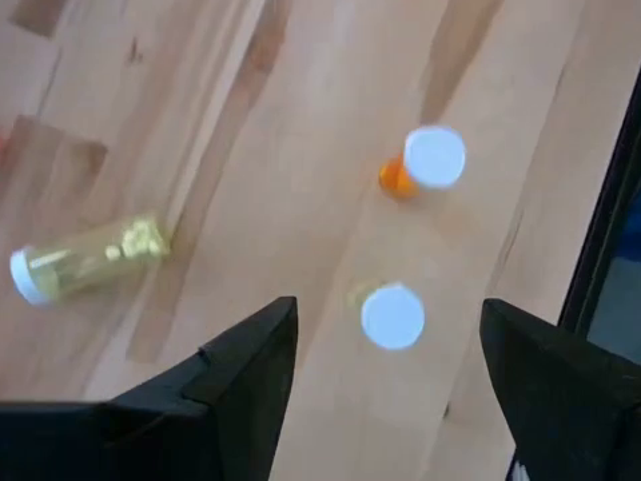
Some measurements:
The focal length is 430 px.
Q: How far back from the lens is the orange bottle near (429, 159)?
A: The camera is 7.3 inches from the orange bottle near (429, 159).
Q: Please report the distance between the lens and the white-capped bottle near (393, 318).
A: Depth: 7.1 inches.
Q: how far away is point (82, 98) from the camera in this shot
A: I'd estimate 9.1 inches.
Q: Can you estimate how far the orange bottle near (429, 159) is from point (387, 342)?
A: 3.2 inches or so.
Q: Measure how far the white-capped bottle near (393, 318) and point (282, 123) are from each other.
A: Looks like 5.0 inches.
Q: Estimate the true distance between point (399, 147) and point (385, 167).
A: Around 0.8 inches.
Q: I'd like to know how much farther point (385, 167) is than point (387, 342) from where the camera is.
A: About 2.4 inches.
